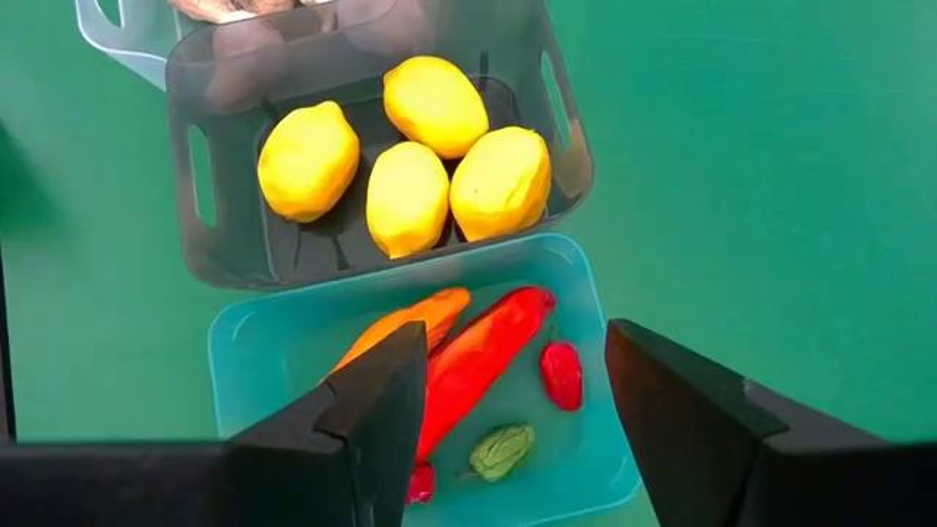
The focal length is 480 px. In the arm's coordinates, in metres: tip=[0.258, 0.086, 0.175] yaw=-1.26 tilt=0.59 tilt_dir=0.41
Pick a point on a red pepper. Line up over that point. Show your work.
Red pepper: at (470, 363)
Going straight down, the gripper lands at: (505, 364)
Error right in the picture ≈ -0.019 m
Error up in the picture ≈ 0.000 m
Picture right, in the arm's axes = (cos(yaw), sin(yaw)) = (cos(-1.26), sin(-1.26)) = (0.306, -0.952)
Picture up, in the arm's axes = (-sin(yaw), cos(yaw)) = (0.952, 0.306)
Move = error right × picture right + error up × picture up = -0.019 × (0.306, -0.952) + 0.000 × (0.952, 0.306) = (-0.006, 0.018) m
New position = tip + move = (0.258, 0.086) + (-0.006, 0.018) = (0.252, 0.104) m
Distance to move = √((-0.006)² + 0.018²) = 0.019 m
Lined up to begin with (within 0.02 m)? 0.019 < 0.02, so yes
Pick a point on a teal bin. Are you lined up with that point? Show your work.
Teal bin: at (281, 337)
Going straight down, the gripper lands at: (505, 364)
Error right in the picture ≈ -0.134 m
Error up in the picture ≈ 0.016 m
Picture right, in the arm's axes = (cos(yaw), sin(yaw)) = (cos(-1.26), sin(-1.26)) = (0.306, -0.952)
Picture up, in the arm's axes = (-sin(yaw), cos(yaw)) = (0.952, 0.306)
Move = error right × picture right + error up × picture up = -0.134 × (0.306, -0.952) + 0.016 × (0.952, 0.306) = (-0.026, 0.132) m
New position = tip + move = (0.258, 0.086) + (-0.026, 0.132) = (0.232, 0.218) m
Distance to move = √((-0.026)² + 0.132²) = 0.135 m
Lined up (within 0.02 m)? 0.135 ≥ 0.02, so no
